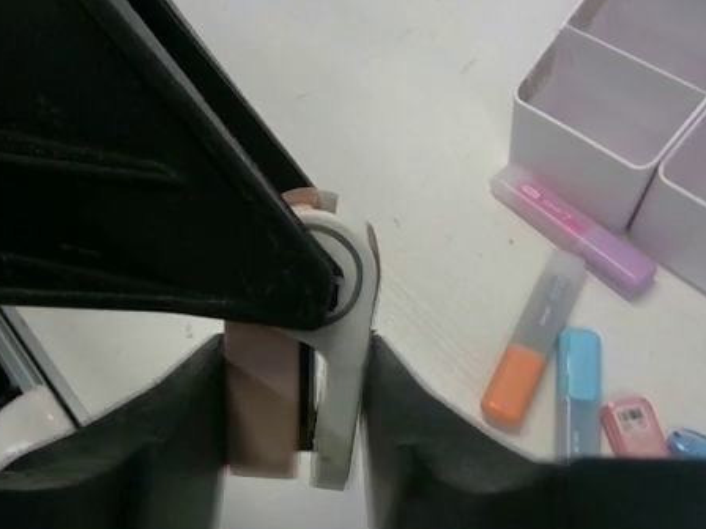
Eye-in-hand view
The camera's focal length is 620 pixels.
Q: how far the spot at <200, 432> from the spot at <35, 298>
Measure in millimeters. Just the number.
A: 37
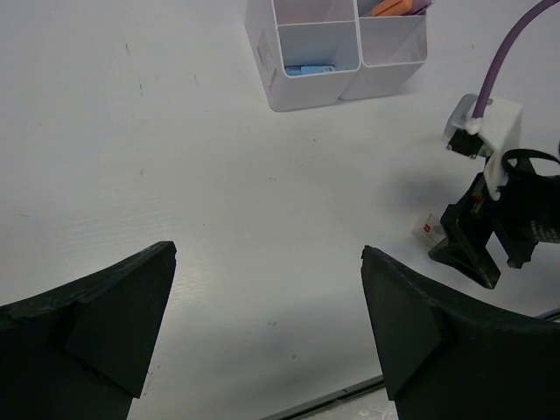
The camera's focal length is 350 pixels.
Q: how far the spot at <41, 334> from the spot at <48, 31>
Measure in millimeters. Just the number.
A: 445
